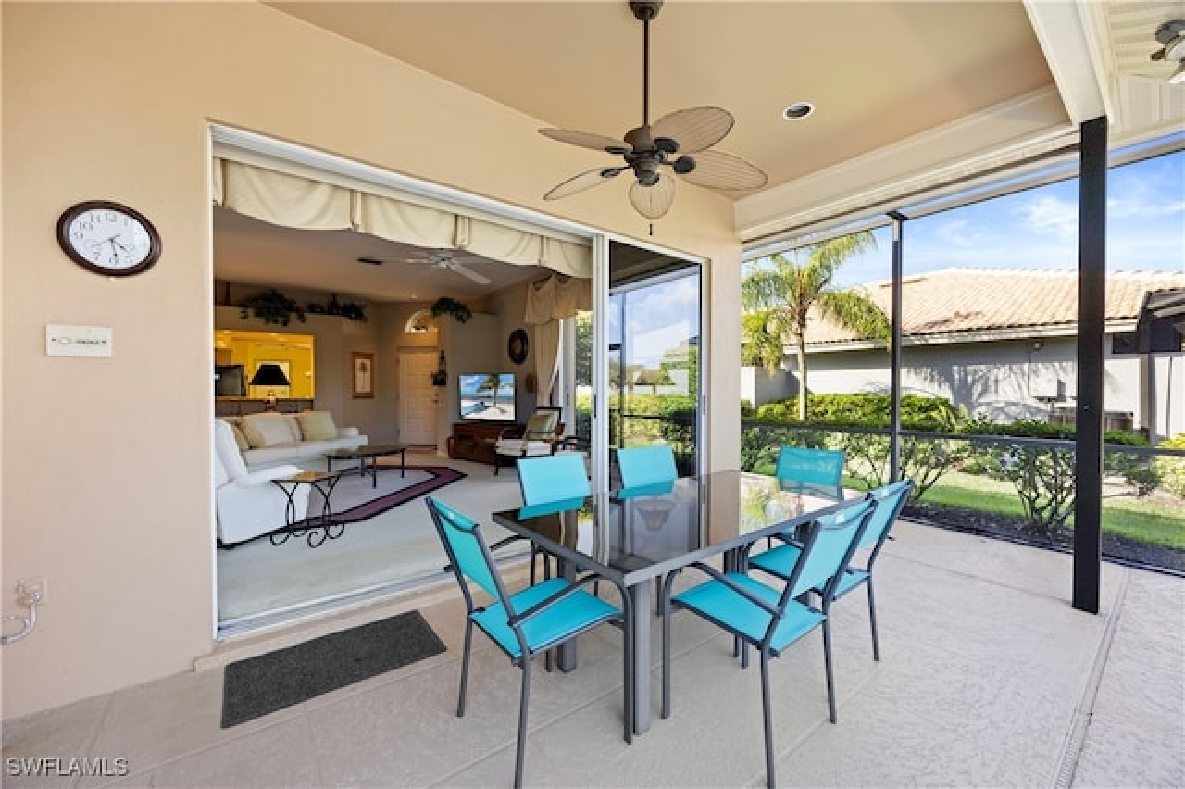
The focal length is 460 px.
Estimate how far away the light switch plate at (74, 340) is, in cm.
174.8
